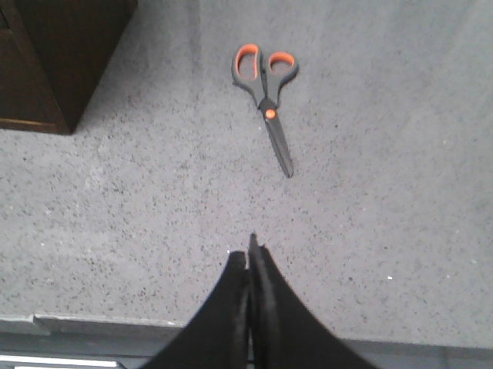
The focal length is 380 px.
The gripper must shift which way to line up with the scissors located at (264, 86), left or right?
right
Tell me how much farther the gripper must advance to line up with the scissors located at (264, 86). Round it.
approximately 0.33 m
